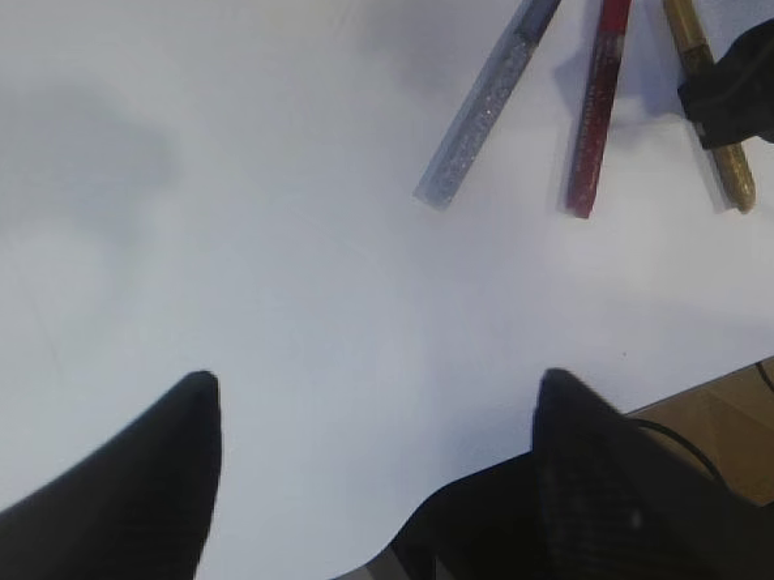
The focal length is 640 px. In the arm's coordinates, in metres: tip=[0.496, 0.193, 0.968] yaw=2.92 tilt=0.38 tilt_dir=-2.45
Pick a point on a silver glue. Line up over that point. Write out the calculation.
Silver glue: at (492, 90)
Going straight down, the gripper lands at: (277, 280)
Gap right in the image: about 0.110 m
Gap up in the image: about 0.095 m
Image right, in the arm's axes = (cos(yaw), sin(yaw)) = (cos(2.92), sin(2.92)) = (-0.976, 0.220)
Image up, in the arm's axes = (-sin(yaw), cos(yaw)) = (-0.220, -0.976)
Move = gap right * image right + gap up * image up = 0.110 * (-0.976, 0.220) + 0.095 * (-0.220, -0.976) = (-0.128, -0.069) m
New position = tip + move = (0.496, 0.193) + (-0.128, -0.069) = (0.368, 0.124) m
Distance to move = sqrt((-0.128)^2 + (-0.069)^2) = 0.145 m
Already lined up (within 0.02 m)? 0.145 >= 0.02, so no
